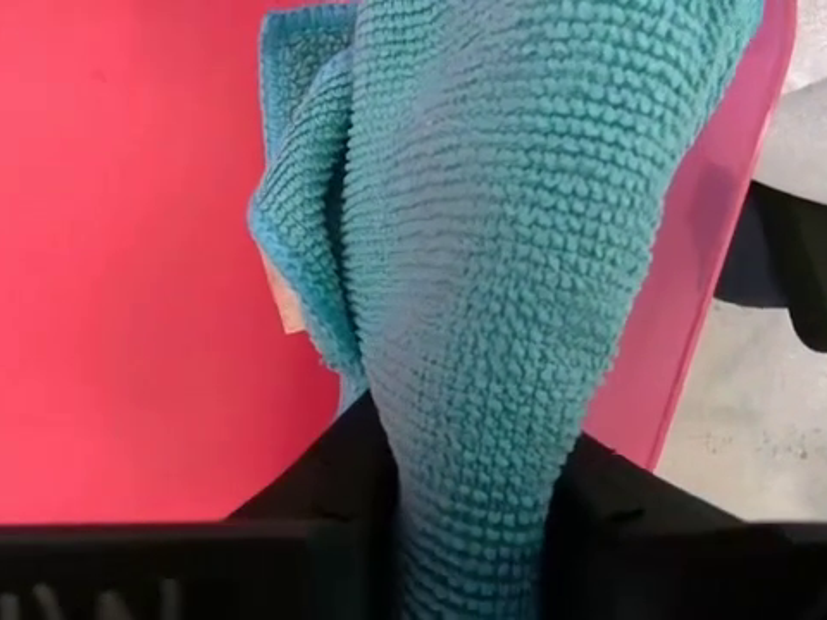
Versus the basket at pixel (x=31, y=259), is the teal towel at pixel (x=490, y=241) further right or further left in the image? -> Right
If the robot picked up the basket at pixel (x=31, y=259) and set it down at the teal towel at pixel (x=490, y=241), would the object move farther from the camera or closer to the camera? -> Closer
